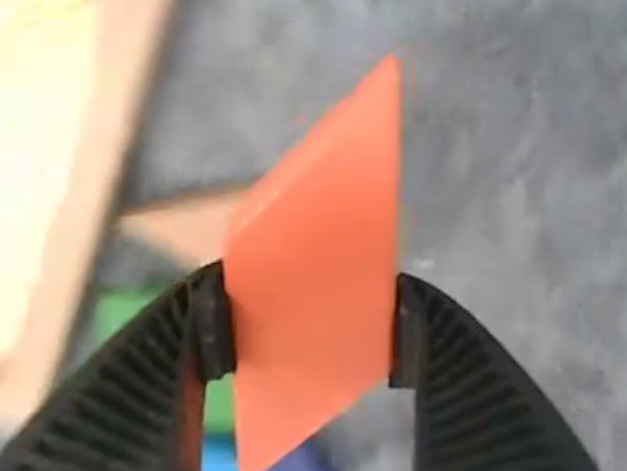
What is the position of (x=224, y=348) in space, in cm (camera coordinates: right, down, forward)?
(-1.5, 1.8, 12.4)

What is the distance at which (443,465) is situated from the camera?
0.291 ft

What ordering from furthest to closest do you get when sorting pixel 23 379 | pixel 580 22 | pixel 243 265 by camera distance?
pixel 23 379, pixel 580 22, pixel 243 265

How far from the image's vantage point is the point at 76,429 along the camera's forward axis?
0.093 meters

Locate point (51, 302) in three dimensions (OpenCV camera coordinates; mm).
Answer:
(-62, 16, 179)

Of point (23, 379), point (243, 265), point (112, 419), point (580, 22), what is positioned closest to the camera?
point (112, 419)

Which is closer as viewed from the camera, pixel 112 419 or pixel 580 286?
pixel 112 419

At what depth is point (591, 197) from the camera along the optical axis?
0.567 feet

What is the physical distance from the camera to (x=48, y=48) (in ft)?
0.509

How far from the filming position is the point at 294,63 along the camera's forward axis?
0.517 ft

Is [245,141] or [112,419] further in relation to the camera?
[245,141]

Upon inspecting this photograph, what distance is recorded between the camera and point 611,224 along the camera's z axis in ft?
0.576

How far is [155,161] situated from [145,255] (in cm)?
2.4

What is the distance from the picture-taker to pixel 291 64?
0.518 feet

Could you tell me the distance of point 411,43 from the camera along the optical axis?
0.512 ft

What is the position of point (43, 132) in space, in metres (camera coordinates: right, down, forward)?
(-0.059, -0.023, 0.164)

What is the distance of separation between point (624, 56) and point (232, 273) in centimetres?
9.8

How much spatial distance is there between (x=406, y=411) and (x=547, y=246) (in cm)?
5.7

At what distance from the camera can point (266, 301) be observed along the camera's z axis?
0.418 feet

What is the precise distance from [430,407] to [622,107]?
9.8 cm

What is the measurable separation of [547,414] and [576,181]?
0.088 meters

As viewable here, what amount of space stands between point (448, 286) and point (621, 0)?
0.075 meters

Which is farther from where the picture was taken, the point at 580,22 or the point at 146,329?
the point at 580,22
